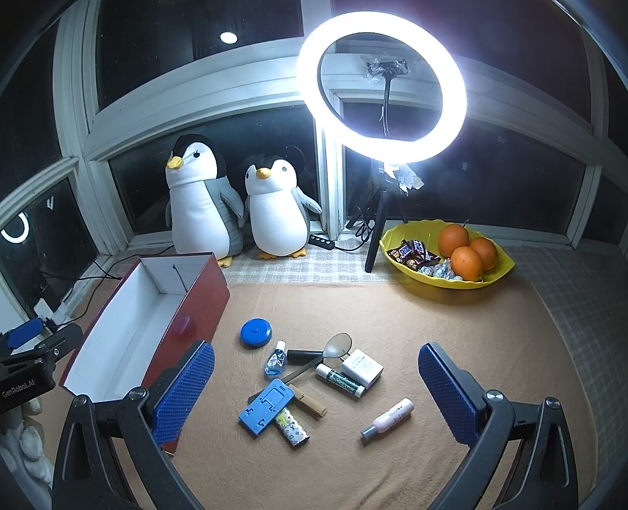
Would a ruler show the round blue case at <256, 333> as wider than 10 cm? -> No
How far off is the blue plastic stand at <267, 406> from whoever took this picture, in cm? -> 26.9 cm
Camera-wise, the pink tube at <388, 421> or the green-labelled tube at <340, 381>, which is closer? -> The pink tube
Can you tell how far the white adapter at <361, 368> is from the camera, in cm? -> 29.5 cm
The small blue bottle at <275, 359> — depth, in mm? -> 319 mm
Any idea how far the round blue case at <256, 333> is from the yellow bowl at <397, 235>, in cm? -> 35.0 cm
